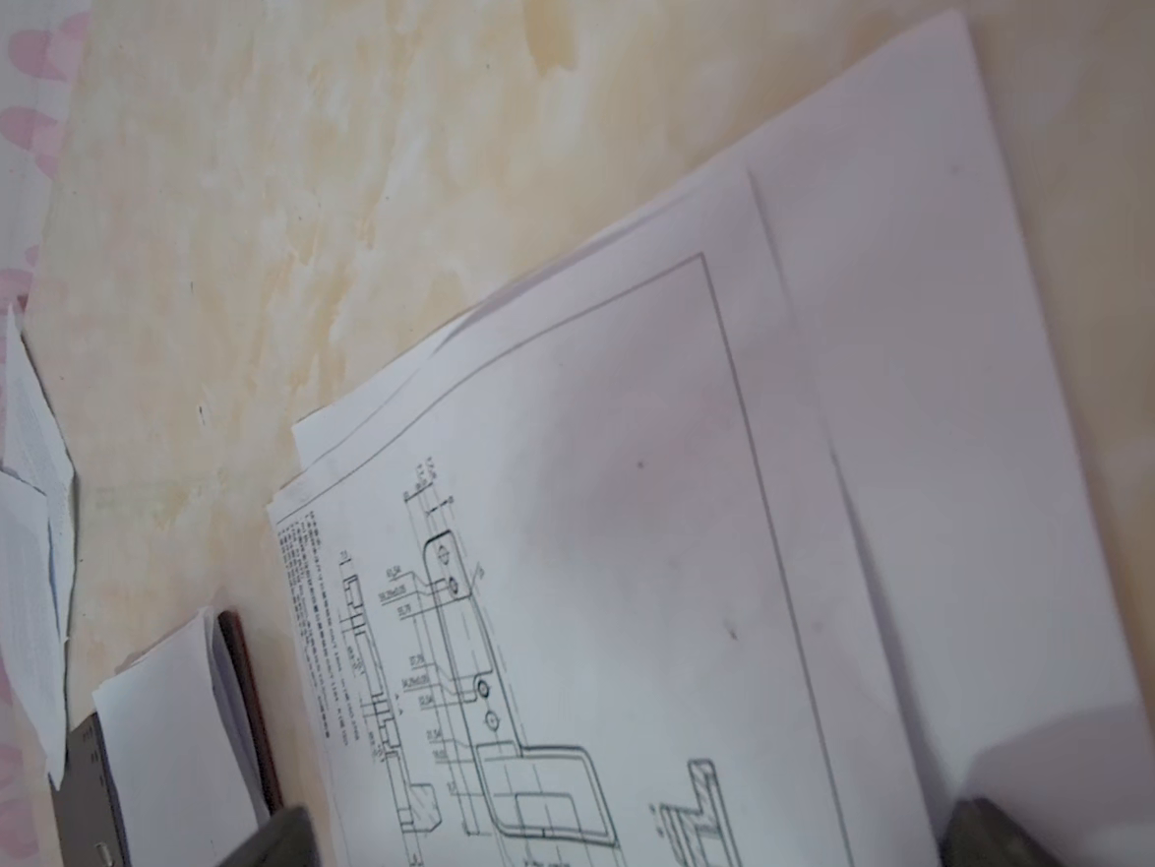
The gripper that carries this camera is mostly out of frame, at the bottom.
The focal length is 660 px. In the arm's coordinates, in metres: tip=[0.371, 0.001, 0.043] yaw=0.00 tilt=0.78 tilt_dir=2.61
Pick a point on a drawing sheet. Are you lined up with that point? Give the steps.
Drawing sheet: pixel (634, 862)
Where the gripper would land if lowered straight down: (744, 746)
Gap right in the picture ≈ -0.026 m
Gap up in the picture ≈ -0.033 m
Picture right, in the arm's axes = (cos(yaw), sin(yaw)) = (cos(0.00), sin(0.00)) = (1.000, 0.000)
Picture up, in the arm's axes = (-sin(yaw), cos(yaw)) = (0.000, 1.000)
Move = gap right × picture right + gap up × picture up = -0.026 × (1.000, 0.000) + (-0.033) × (0.000, 1.000) = (-0.026, -0.033) m
Goal = tip + move = (0.371, 0.001) + (-0.026, -0.033) = (0.345, -0.032) m
Distance to move = √((-0.026)² + (-0.033)²) = 0.042 m
Lined up (within 0.02 m)? 0.042 ≥ 0.02, so no
